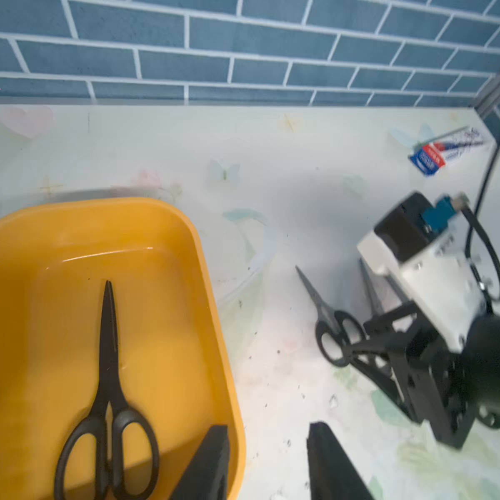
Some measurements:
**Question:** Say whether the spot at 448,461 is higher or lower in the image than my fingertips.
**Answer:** lower

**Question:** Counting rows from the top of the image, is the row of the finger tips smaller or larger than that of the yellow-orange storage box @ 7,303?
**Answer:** larger

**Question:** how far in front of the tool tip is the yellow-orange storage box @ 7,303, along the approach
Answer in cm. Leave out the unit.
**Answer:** 12.9

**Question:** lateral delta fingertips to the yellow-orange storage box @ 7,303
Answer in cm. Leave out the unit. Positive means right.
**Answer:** -21.4

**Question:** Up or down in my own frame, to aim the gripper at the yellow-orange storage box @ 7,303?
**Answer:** down

